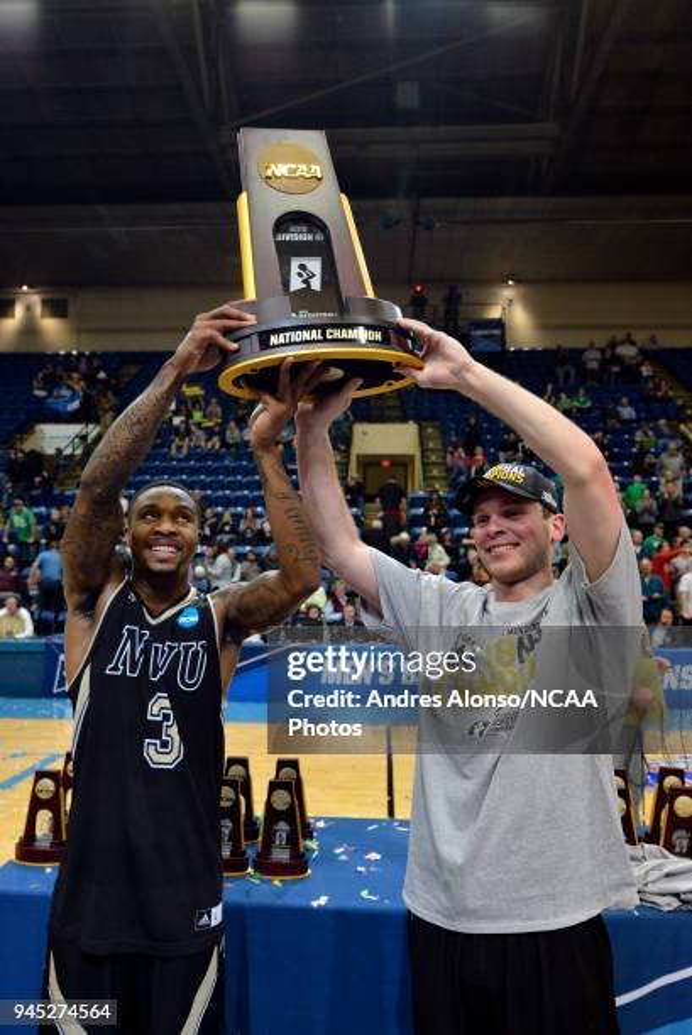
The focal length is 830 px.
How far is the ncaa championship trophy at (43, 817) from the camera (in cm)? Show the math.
Endpoints: (55, 769), (35, 865)
True size ≈ 33.8 cm
Size in pixels = √((55 - 35)² + (865 - 769)²) = 98 px
Distance = focal length · true size / size in pixels = 830 · 33.8 / 98 = 286.3 cm
